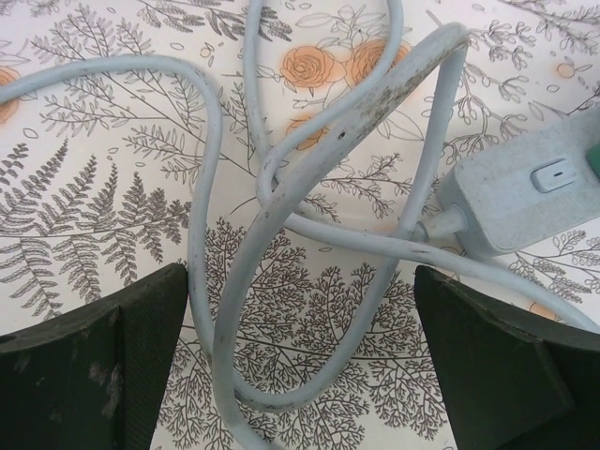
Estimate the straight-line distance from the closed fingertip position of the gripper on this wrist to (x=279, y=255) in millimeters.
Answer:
27

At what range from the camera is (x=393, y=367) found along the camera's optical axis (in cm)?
16.1

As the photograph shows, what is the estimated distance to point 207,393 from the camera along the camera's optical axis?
160 millimetres

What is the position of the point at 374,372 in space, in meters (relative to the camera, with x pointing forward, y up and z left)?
(0.161, -0.065, -0.034)

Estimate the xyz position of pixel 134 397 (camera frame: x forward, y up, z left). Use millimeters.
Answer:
(102, -48, 46)

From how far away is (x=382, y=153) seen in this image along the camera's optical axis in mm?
186

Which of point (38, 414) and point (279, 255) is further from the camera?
point (279, 255)

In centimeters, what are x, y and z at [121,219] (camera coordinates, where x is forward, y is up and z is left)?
(18.1, 0.3, 8.7)

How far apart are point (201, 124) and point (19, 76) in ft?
0.36

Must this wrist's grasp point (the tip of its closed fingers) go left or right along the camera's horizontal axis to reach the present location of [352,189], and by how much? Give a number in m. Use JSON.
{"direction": "right", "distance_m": 0.026}

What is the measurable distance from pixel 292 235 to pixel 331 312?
4.0cm

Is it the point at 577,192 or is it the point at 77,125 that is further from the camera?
the point at 77,125

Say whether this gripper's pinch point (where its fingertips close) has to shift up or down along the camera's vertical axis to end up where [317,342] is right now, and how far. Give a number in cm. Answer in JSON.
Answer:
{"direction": "down", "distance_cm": 3.4}

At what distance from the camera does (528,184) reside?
0.15 meters

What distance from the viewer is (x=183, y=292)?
0.14 meters

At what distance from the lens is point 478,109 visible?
0.19 meters

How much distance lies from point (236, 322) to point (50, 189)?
14.1cm

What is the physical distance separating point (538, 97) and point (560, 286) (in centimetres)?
9.9

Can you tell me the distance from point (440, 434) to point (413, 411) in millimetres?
14

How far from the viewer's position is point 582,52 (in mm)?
198

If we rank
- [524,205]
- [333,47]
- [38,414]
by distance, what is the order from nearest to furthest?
1. [38,414]
2. [524,205]
3. [333,47]

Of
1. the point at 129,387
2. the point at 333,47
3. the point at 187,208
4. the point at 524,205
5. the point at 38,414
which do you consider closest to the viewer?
the point at 38,414

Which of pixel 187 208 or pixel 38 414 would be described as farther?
pixel 187 208

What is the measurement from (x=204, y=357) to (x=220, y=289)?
3.1 centimetres

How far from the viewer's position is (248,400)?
15.8 centimetres

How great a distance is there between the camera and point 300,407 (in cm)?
15.8

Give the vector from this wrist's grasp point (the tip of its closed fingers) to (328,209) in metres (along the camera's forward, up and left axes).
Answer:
(0.030, 0.027, -0.014)
